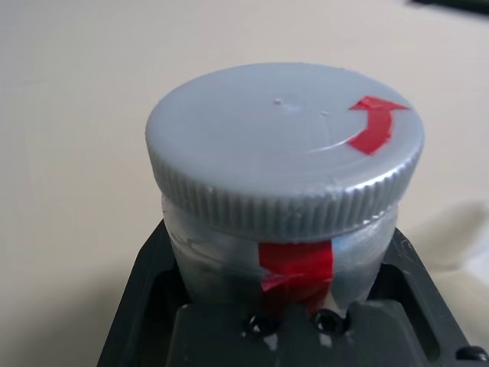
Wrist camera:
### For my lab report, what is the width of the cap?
Approximately 2.2 inches.

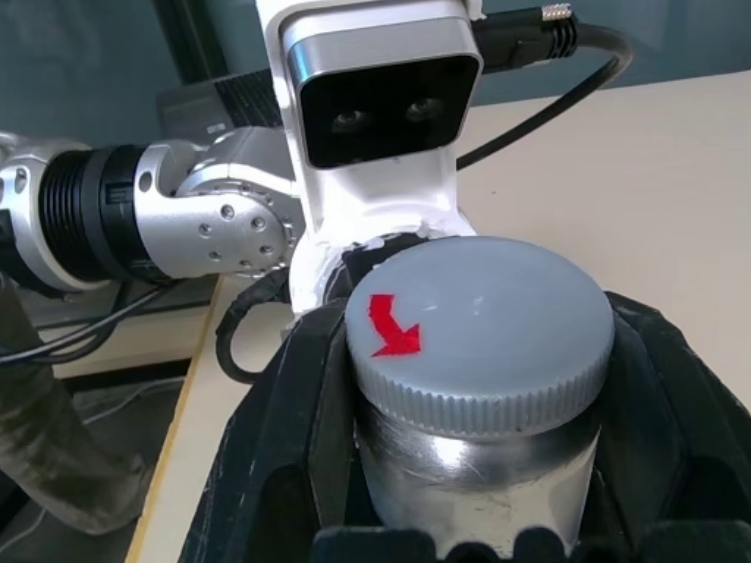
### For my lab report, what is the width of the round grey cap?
Approximately 2.0 inches.

